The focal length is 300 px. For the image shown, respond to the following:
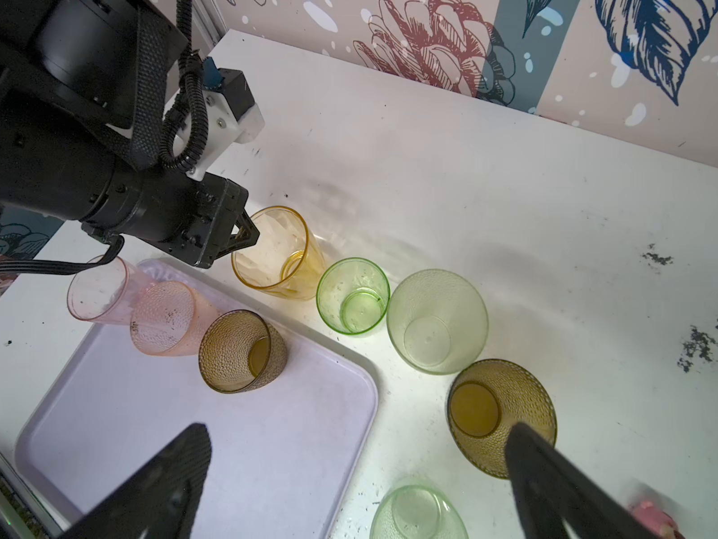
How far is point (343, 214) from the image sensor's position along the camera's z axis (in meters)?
0.42

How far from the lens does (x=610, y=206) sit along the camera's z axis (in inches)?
14.40

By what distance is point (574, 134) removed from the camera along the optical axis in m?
0.41

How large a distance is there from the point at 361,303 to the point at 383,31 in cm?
39.4

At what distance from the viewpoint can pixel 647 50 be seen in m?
0.33

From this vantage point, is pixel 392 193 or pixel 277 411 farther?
pixel 392 193

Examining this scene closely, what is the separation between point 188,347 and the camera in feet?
1.03

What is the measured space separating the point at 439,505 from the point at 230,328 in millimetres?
263

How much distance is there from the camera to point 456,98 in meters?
0.46

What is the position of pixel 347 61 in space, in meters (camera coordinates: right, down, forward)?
(-0.020, -0.349, 0.535)

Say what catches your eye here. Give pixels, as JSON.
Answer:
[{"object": "pale frosted glass", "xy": [437, 321]}, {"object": "brown glass", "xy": [502, 416]}]

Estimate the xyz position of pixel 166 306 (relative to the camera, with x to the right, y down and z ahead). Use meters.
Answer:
(-0.223, 0.039, 0.351)

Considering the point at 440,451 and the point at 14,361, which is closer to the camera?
the point at 440,451

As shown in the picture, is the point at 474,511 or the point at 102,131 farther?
the point at 474,511

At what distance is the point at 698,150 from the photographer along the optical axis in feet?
1.22

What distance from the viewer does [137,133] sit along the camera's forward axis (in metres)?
0.15

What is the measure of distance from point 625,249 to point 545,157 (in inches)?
5.56

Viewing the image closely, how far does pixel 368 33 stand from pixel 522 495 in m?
0.57
